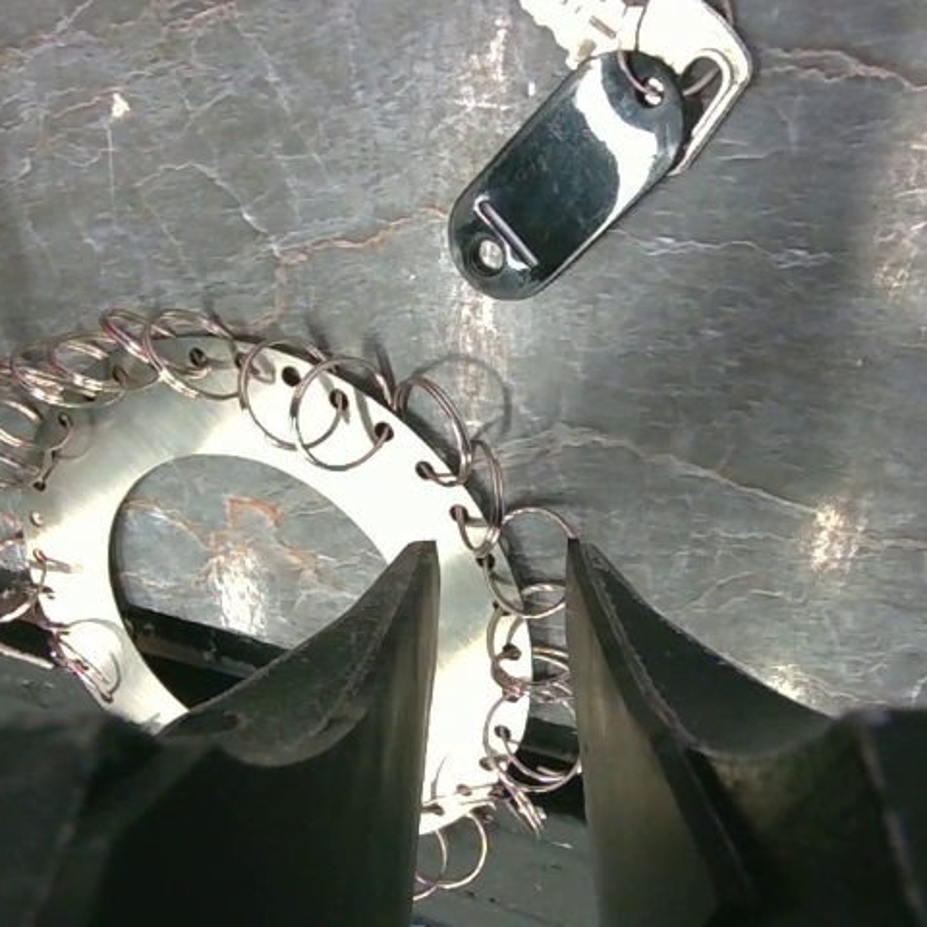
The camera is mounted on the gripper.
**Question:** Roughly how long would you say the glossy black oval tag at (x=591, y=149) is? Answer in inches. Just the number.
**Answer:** 1.9

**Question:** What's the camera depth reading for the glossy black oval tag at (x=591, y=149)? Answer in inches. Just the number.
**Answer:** 5.3

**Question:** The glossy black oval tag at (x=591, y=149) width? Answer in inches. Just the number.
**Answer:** 0.9

